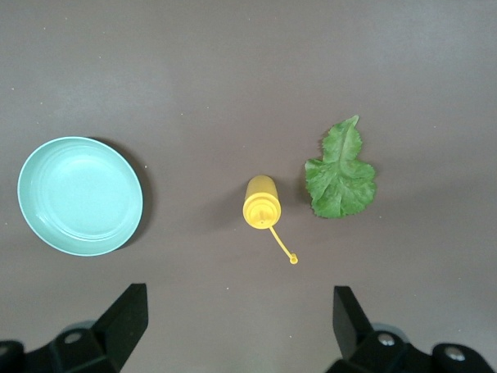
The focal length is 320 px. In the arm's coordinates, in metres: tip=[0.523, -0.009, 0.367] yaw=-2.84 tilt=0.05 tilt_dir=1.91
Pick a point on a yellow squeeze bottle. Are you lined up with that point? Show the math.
Yellow squeeze bottle: pixel (263, 209)
Where the gripper would land: (253, 192)
Error right in the picture ≈ 0.012 m
Error up in the picture ≈ -0.015 m
Picture right, in the arm's axes = (cos(yaw), sin(yaw)) = (cos(-2.84), sin(-2.84)) = (-0.955, -0.297)
Picture up, in the arm's axes = (-sin(yaw), cos(yaw)) = (0.297, -0.955)
Move = error right × picture right + error up × picture up = 0.012 × (-0.955, -0.297) + (-0.015) × (0.297, -0.955) = (-0.016, 0.011) m
Goal = tip + move = (0.523, -0.009) + (-0.016, 0.011) = (0.507, 0.002) m
Distance to move = √((-0.016)² + 0.011²) = 0.019 m
Lined up (within 0.02 m)? 0.019 < 0.02, so yes
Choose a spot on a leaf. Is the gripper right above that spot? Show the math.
Leaf: pixel (341, 186)
Where the gripper would land: (253, 192)
Error right in the picture ≈ 0.143 m
Error up in the picture ≈ -0.016 m
Picture right, in the arm's axes = (cos(yaw), sin(yaw)) = (cos(-2.84), sin(-2.84)) = (-0.955, -0.297)
Picture up, in the arm's axes = (-sin(yaw), cos(yaw)) = (0.297, -0.955)
Move = error right × picture right + error up × picture up = 0.143 × (-0.955, -0.297) + (-0.016) × (0.297, -0.955) = (-0.141, -0.027) m
Goal = tip + move = (0.523, -0.009) + (-0.141, -0.027) = (0.382, -0.036) m
Distance to move = √((-0.141)² + (-0.027)²) = 0.144 m
Lined up (within 0.02 m)? 0.144 ≥ 0.02, so no
